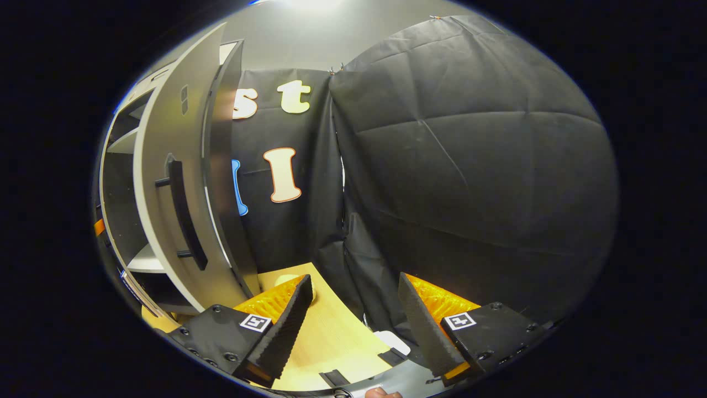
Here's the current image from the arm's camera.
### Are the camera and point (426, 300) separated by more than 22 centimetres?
nope

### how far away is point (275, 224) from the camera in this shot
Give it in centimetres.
88.8 centimetres

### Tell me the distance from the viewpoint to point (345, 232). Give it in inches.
42.6 inches

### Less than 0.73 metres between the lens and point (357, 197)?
nope

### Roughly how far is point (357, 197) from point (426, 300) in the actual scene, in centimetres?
88.2 centimetres

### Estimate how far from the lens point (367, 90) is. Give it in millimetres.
627 millimetres

